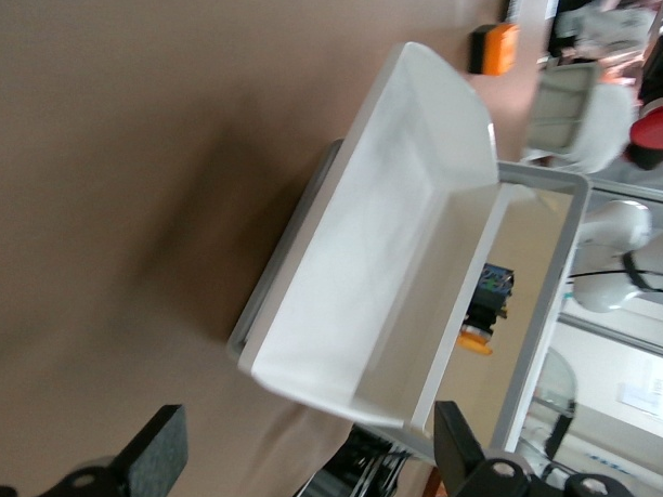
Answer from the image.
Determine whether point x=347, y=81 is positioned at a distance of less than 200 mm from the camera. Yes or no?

No.

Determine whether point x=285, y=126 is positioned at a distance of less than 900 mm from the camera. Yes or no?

Yes.

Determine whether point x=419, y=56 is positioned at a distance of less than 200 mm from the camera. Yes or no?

No.

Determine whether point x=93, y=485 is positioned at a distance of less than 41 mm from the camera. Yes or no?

No.

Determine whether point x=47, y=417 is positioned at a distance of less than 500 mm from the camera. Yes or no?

Yes.

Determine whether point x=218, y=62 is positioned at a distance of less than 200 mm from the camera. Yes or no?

No.

